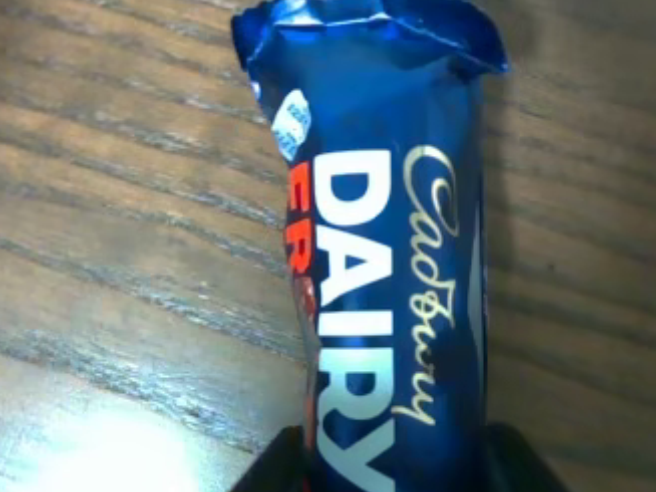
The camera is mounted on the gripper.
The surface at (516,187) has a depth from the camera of 10.1 cm.
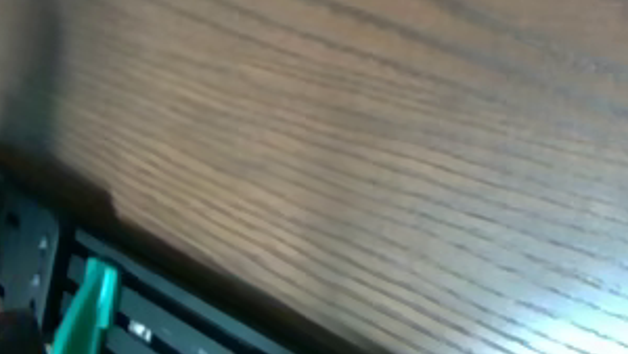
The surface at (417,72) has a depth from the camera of 25.8 cm.
